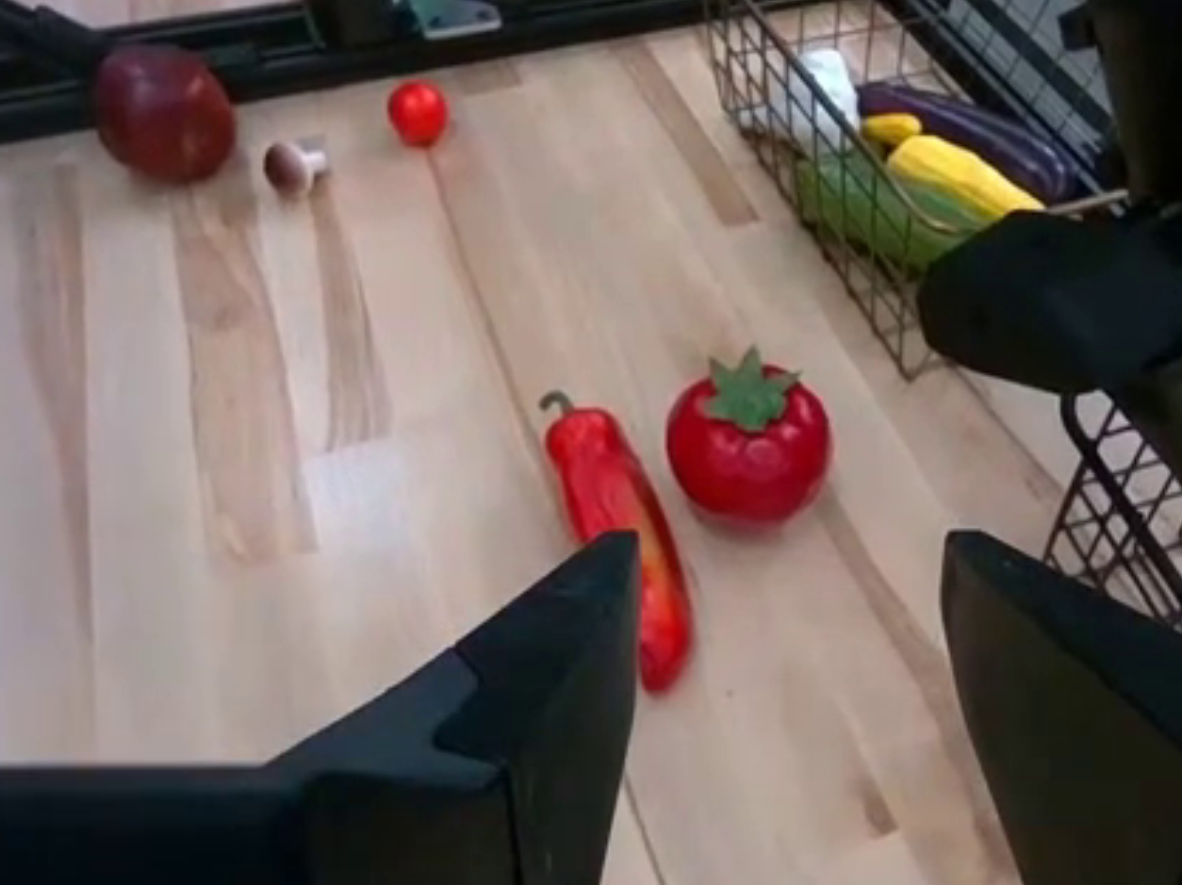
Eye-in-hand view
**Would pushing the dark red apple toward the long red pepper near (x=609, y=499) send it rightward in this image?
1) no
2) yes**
2

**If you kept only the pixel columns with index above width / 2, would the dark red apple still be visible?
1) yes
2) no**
2

